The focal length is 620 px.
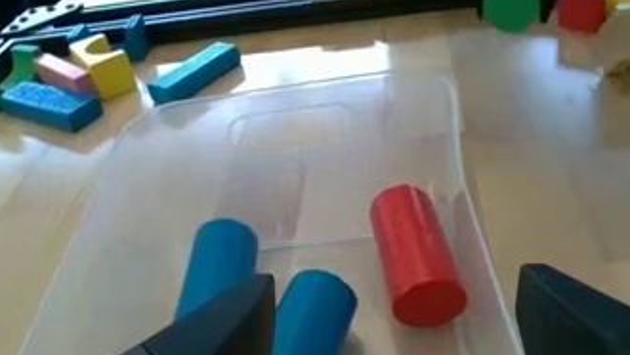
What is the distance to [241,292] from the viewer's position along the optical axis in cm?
9.1

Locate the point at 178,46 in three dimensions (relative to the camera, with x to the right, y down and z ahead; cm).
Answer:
(-12.0, -11.5, 54.6)

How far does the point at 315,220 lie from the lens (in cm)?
32.2

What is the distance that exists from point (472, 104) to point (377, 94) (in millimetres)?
65

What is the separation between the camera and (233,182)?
0.362 m

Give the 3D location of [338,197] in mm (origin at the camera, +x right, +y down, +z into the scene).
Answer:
(13, 11, 335)

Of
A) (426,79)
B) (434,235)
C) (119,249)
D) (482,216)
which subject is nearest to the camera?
(434,235)

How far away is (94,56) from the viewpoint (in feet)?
1.563

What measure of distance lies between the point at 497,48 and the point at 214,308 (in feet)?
1.336

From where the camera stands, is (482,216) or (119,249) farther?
(119,249)

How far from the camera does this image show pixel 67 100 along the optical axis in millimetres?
455

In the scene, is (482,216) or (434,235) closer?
(434,235)

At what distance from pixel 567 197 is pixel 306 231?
132mm

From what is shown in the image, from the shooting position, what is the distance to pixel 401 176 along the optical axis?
13.42 inches

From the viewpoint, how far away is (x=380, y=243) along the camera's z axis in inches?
10.40

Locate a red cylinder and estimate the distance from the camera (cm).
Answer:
[415, 252], 24.5 cm

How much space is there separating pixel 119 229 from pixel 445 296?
19.2cm

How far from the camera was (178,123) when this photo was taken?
429 millimetres
